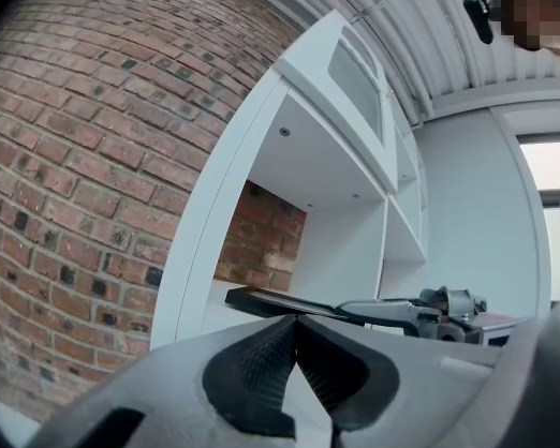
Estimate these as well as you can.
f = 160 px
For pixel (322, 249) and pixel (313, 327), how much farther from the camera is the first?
~0.288m
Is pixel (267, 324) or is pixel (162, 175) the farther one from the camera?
Pixel (162, 175)
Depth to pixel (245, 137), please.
~0.123m
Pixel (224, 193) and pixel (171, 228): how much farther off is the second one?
~0.227m
